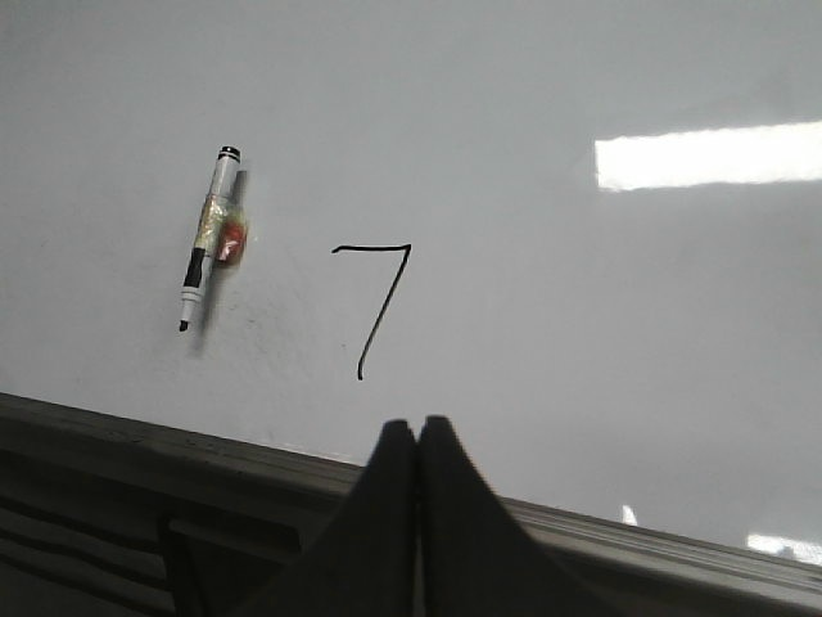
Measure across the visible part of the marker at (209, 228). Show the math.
Real span ~ 13.5 cm
Edges: (181, 331), (232, 148)
Span in pixels = sqrt((232 - 181)**2 + (331 - 148)**2) = 190 px
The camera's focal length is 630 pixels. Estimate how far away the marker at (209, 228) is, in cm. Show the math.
Depth = focal length * real span / span in pixels = 630 * 13.5 / 190 = 44.8 cm
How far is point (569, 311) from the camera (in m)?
0.340
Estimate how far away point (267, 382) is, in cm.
40.8
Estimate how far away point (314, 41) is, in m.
0.486
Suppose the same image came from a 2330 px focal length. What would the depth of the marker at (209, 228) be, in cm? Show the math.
Depth = focal length * real span / span in pixels = 2330 * 13.5 / 190 = 165.6 cm
